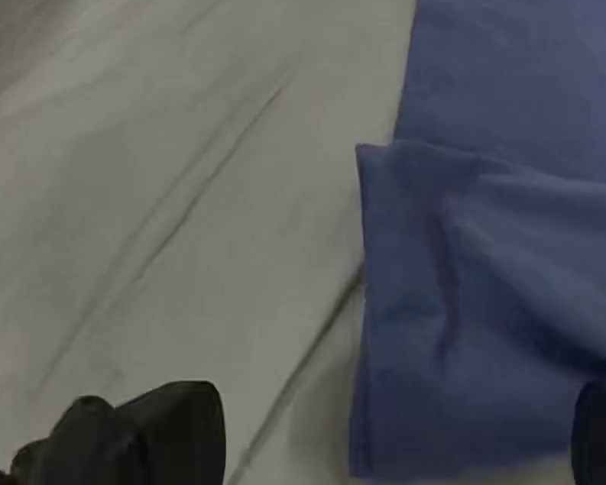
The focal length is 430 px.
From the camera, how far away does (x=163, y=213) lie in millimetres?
179

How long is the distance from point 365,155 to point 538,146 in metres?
0.081

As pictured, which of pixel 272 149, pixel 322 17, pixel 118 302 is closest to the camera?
pixel 118 302

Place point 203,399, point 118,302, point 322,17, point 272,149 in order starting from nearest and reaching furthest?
point 203,399 < point 118,302 < point 272,149 < point 322,17

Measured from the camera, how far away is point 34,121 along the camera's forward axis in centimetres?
21.8

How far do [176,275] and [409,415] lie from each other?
9.8cm

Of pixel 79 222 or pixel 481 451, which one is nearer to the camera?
pixel 481 451

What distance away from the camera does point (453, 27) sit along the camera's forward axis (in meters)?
0.217

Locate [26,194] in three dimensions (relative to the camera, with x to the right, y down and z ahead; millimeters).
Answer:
(-141, -20, 194)

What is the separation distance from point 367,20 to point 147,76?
5.04 inches

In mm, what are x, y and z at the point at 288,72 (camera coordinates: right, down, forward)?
(-10, -85, 210)

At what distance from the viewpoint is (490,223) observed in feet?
0.503

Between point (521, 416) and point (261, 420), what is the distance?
0.084m

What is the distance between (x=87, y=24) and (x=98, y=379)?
237 millimetres

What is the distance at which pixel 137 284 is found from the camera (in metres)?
0.165

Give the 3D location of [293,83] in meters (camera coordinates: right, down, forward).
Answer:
(-0.007, -0.078, 0.206)

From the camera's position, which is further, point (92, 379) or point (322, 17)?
point (322, 17)

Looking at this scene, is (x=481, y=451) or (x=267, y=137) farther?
(x=267, y=137)

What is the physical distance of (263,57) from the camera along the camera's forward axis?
21.8 centimetres

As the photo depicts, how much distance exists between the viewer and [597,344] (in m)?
0.126

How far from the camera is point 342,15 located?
23.0 cm

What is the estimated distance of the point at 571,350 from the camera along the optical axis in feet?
0.424

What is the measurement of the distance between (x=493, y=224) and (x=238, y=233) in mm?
99
